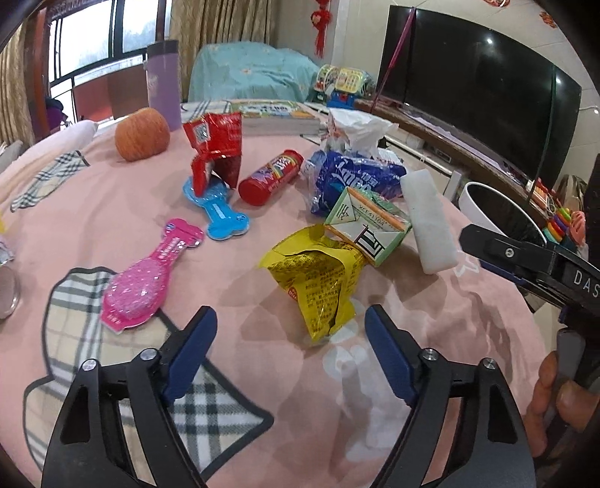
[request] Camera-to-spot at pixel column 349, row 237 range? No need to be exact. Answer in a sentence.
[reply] The camera is 14 cm from the spot at pixel column 349, row 237.
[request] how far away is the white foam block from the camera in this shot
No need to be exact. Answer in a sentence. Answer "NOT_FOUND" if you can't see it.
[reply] It's roughly 15 cm from the lens.
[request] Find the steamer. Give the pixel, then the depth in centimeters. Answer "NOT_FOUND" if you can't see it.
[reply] NOT_FOUND
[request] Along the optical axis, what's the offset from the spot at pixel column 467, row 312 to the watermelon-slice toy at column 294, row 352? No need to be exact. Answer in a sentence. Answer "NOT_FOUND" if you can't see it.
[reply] NOT_FOUND
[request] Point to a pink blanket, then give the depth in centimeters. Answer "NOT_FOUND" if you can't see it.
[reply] column 123, row 210, 19 cm
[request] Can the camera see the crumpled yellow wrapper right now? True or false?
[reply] True.
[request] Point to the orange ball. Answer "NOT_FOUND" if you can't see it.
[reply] column 142, row 133
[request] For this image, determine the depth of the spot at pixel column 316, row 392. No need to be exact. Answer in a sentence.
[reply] It's about 11 cm away.
